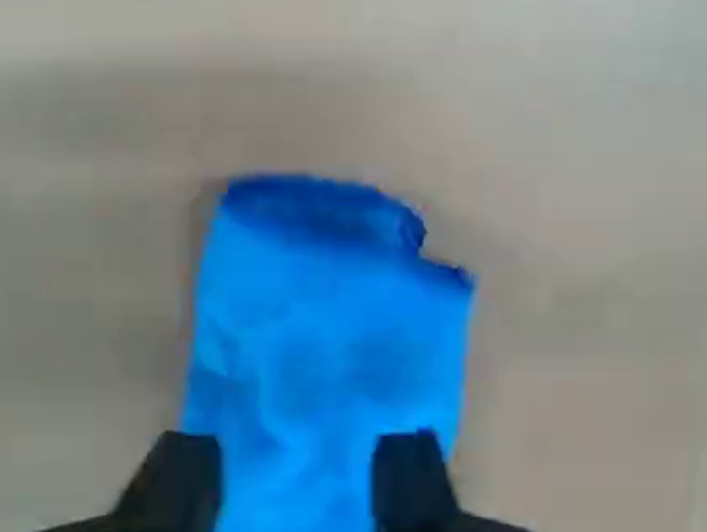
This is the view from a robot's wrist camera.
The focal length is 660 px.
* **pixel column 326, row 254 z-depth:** 21 centimetres.
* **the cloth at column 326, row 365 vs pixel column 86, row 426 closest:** The cloth at column 326, row 365.
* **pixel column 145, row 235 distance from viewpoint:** 24 centimetres.
